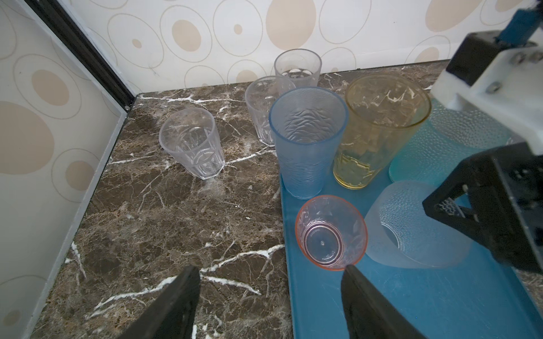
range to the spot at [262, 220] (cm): 29.8
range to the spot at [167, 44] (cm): 41.9
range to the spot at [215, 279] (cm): 26.4
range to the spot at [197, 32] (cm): 40.4
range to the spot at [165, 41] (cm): 41.5
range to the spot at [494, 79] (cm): 13.2
